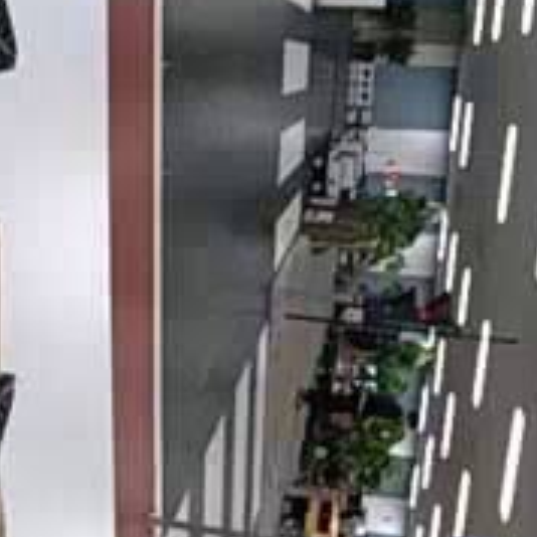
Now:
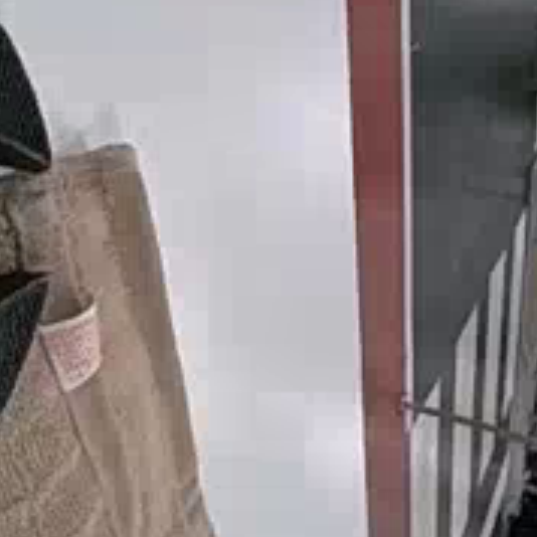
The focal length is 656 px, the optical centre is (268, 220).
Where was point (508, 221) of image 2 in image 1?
[251, 336]
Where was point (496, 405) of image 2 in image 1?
[244, 515]
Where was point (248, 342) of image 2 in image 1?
[31, 360]
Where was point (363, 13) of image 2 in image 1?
[119, 138]
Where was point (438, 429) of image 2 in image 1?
out of view
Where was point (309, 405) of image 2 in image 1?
[72, 424]
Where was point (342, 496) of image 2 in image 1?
[95, 514]
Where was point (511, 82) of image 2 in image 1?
[252, 209]
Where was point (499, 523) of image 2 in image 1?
out of view
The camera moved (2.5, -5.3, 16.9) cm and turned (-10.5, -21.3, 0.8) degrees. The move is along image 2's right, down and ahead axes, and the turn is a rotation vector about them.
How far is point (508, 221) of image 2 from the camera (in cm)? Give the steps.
Match in image 1: (251, 336)
Lens distortion: small
Without the rotation = (251, 336) rotated by (10.5, 21.3, -0.8) degrees = (504, 215)
Shift in y = 215 - 221 = -6 px, too small to triangulate
Depth by eye ~ 551.0 cm
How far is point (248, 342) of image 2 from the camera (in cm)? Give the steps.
Match in image 1: (31, 360)
Lens distortion: small
Without the rotation = (31, 360) rotated by (10.5, 21.3, -0.8) degrees = (288, 233)
Shift in y = 233 - 342 = -109 px
Pixels from centre = 233 - 220 = 13 px
Depth = (focal length * move down - pixels from centre * move ahead) / shift = (656 * (-5.3) - 13 * 16.9) / (-109) = (-3476.8 - 219.7) / (-109) = -3696.5 / (-109) = 33.9 cm
